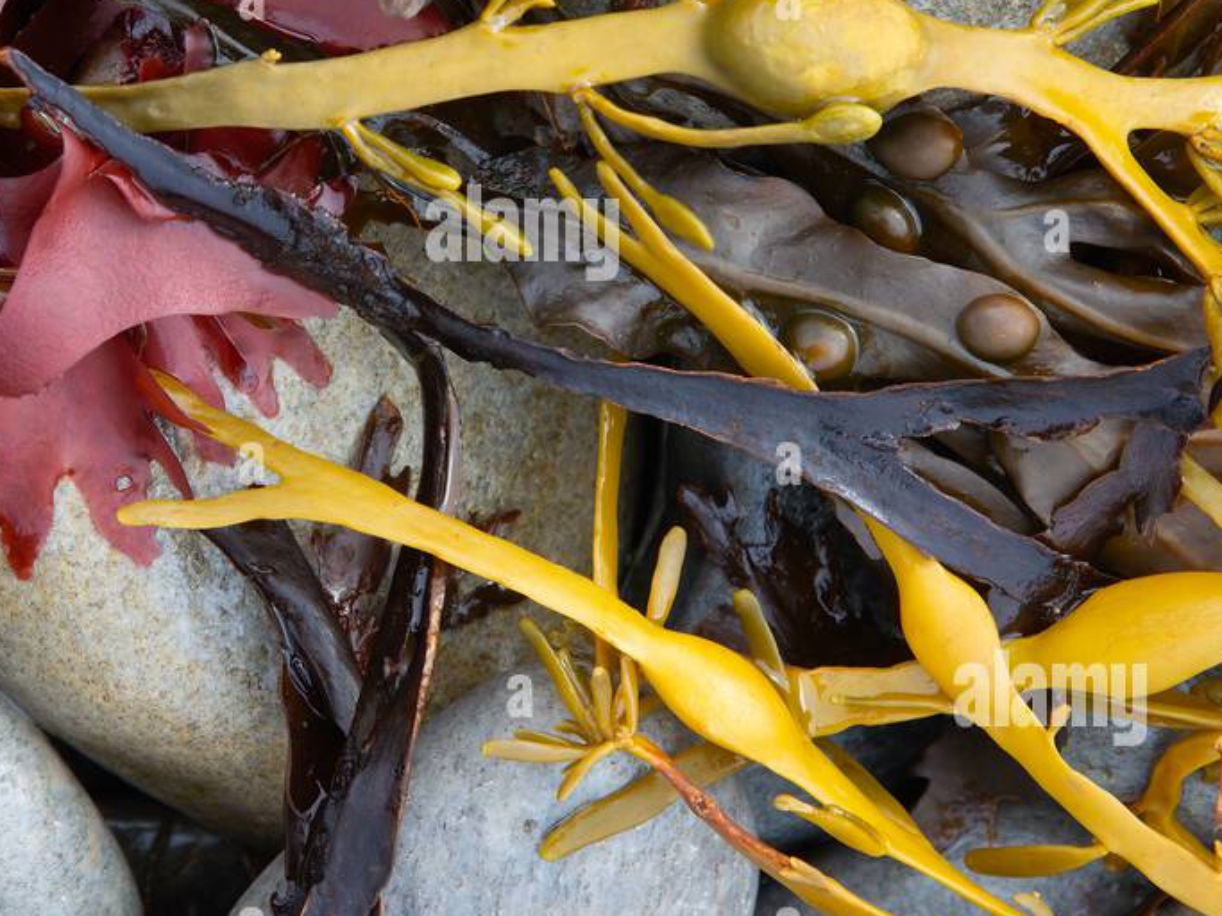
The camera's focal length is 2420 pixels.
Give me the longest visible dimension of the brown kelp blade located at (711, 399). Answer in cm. 13.4 cm.
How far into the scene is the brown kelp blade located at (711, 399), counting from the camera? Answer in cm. 26.0 cm.
